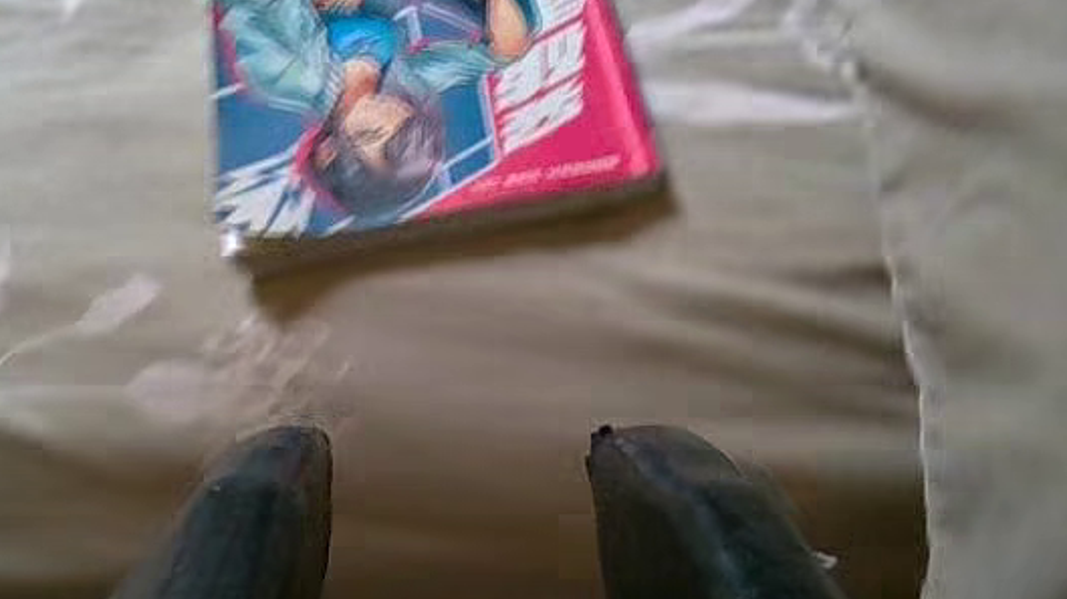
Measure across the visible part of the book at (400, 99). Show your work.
Actual size: about 14.0 cm
Edges: (212, 103), (640, 95)
Size in pixels = sqrt((640 - 212)^2 + (103 - 95)^2) = 428 px
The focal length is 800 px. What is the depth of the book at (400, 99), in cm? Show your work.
Depth = focal length * actual size / size in pixels = 800 * 14.0 / 428 = 26.2 cm
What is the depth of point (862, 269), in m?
0.212
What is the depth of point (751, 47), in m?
0.240
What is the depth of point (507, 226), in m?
0.238
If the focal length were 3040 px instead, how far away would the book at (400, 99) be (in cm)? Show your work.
Depth = focal length * actual size / size in pixels = 3040 * 14.0 / 428 = 99.4 cm
